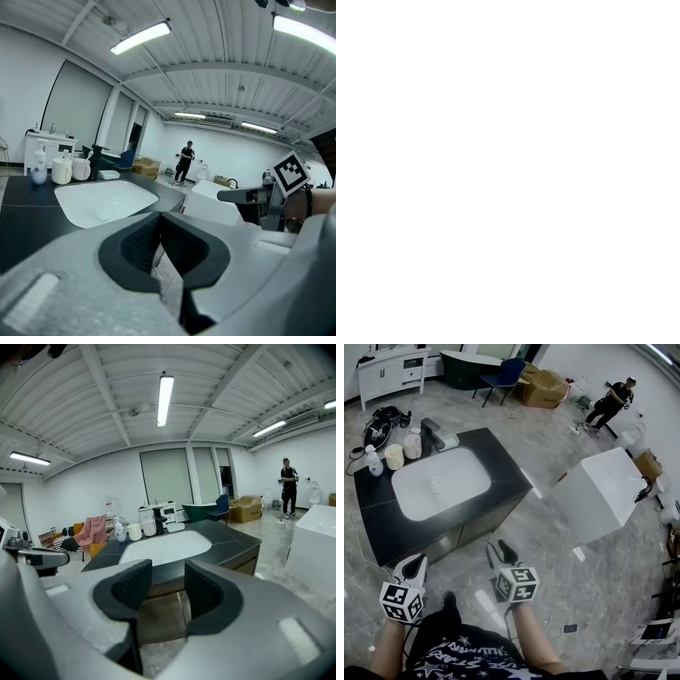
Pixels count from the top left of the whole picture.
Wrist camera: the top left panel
> Please report how much more distance separates the camera from pixel <199, 171> than from pixel <88, 85>. Measure in meters. Use a full sentence.
The front-to-back separation from pixel <88, 85> back to pixel <199, 171> is 2.61 m.
> Estimate the distance between the camera and pixel <140, 101>. Measure in meters. Use a full sentence.
The z-distance from the camera to pixel <140, 101> is 3.62 m.
> Tell me the distance from the viewpoint to the basin at <105, 201>. Measure in meters. Use a full sentence.
Looking through the camera, the basin at <105, 201> is about 0.37 m away.
